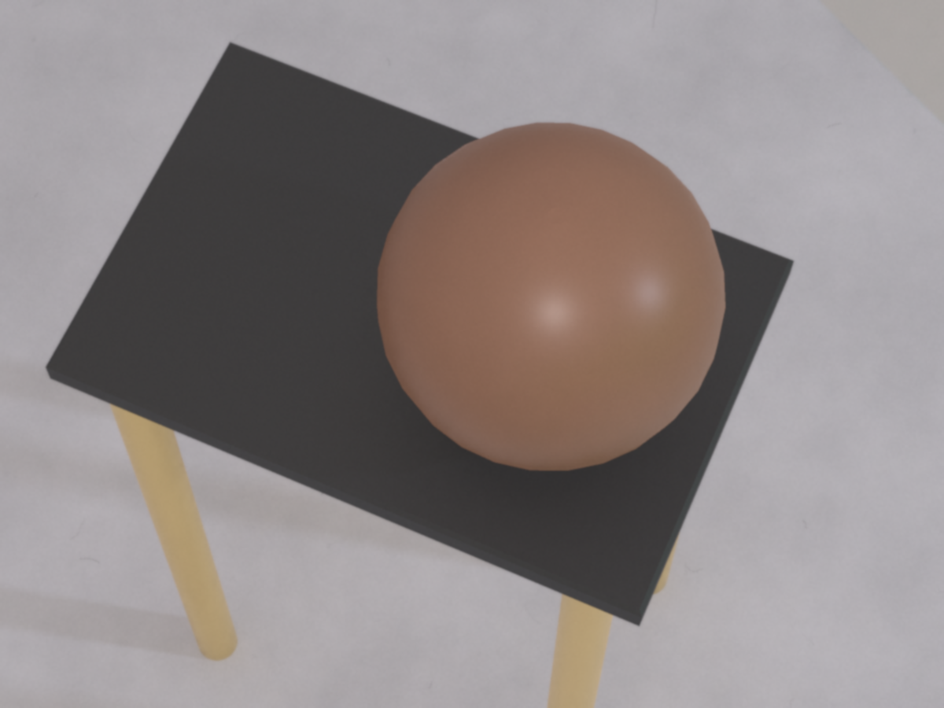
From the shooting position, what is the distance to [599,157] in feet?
1.354

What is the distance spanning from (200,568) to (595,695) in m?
0.110

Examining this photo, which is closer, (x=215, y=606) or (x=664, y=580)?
(x=215, y=606)

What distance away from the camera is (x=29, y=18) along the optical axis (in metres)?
0.736

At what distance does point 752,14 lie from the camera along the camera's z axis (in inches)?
29.04

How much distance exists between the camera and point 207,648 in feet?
2.092

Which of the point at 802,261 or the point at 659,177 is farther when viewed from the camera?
the point at 802,261

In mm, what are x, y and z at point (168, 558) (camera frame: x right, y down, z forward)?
(-77, 52, 570)

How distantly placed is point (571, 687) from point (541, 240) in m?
0.151

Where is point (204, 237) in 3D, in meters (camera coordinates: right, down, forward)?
(-0.056, -0.025, 0.476)

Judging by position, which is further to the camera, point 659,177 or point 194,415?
point 194,415

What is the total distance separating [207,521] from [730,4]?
243mm

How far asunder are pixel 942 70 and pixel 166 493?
1.285m

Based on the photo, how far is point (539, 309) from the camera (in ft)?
1.313

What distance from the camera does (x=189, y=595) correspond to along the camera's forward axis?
594 mm

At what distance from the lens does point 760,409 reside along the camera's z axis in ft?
2.232

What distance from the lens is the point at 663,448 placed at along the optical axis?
0.457 m
